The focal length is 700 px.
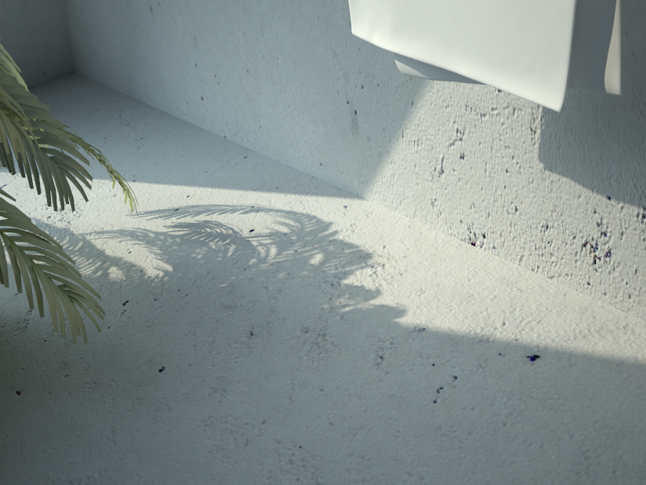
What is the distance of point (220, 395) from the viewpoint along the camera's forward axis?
1.24 m

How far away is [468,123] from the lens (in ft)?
4.29

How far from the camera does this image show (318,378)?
1.23m

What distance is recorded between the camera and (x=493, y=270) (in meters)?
1.39

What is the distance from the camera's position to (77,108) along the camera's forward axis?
2649 mm

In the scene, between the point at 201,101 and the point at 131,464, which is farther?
the point at 201,101

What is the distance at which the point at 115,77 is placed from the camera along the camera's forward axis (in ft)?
8.80

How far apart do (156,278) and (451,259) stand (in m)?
0.66

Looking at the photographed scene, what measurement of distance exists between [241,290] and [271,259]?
0.39ft

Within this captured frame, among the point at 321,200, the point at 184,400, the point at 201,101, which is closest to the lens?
the point at 184,400

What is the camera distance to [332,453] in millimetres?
1086

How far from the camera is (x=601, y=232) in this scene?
118 cm

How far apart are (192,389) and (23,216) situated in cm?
42

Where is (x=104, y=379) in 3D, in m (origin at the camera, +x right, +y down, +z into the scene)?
(-0.41, 0.26, 1.33)

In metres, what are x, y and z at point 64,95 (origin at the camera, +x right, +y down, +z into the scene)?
(-1.04, -0.59, 2.81)

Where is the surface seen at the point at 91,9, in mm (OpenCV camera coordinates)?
(-843, -849, 2539)

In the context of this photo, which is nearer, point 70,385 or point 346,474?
point 346,474

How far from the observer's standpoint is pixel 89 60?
2.82m

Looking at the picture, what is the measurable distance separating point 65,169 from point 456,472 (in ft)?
2.91

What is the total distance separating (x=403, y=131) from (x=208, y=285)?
0.54 meters

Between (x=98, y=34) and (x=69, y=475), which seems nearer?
(x=69, y=475)

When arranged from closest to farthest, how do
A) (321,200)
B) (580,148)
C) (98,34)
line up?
(580,148), (321,200), (98,34)

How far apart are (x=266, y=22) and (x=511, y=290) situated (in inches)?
34.5
